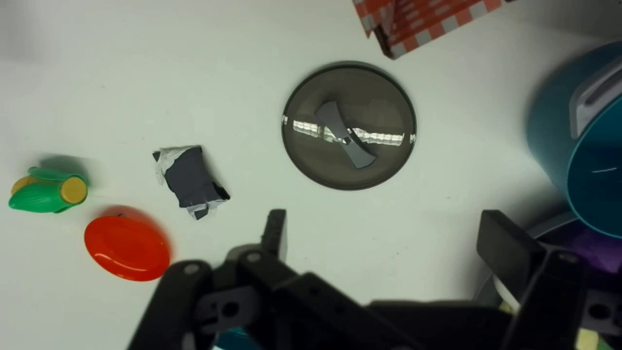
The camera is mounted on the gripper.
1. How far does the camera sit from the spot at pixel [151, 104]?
Approximately 315 mm
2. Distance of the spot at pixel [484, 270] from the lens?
Approximately 352 mm
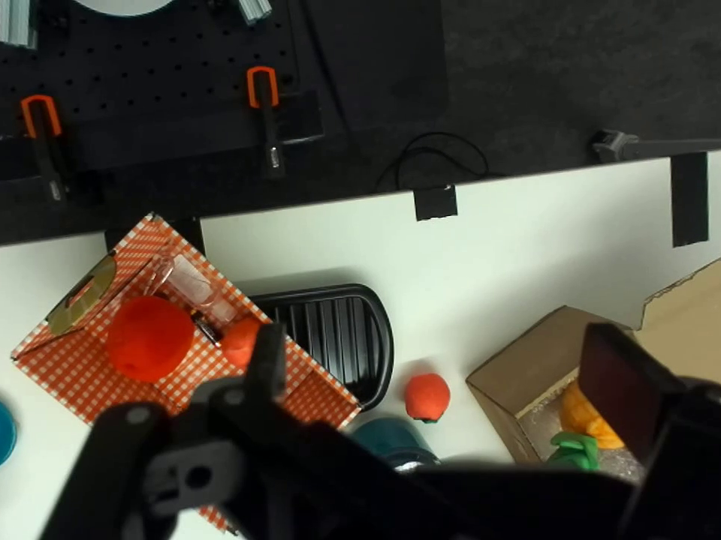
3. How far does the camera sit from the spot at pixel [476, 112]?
Approximately 1440 mm
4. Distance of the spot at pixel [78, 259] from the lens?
Approximately 569 mm
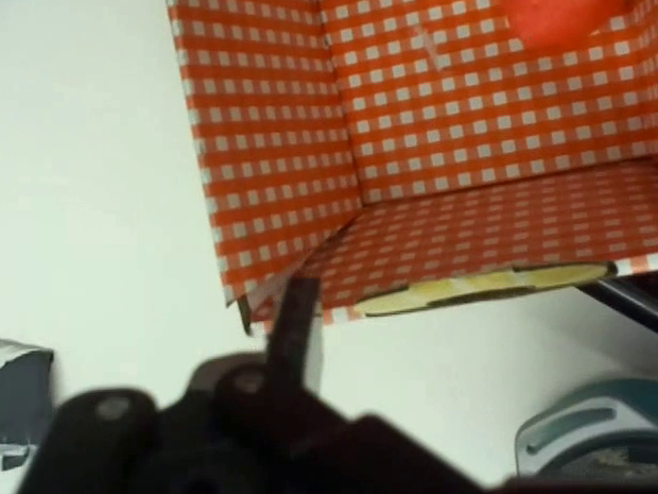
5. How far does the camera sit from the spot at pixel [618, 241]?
Approximately 248 mm
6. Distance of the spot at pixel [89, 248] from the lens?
Approximately 447 mm
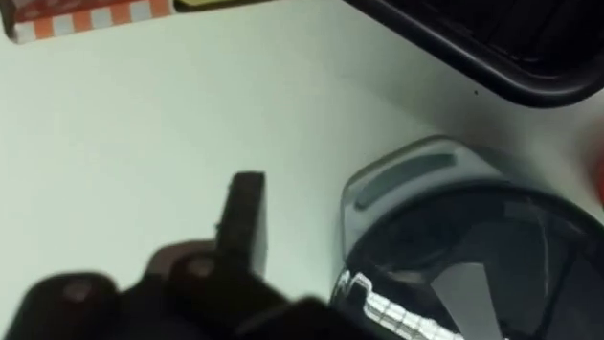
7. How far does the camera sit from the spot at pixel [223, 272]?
Approximately 117 mm
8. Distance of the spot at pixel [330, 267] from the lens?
Approximately 333 mm
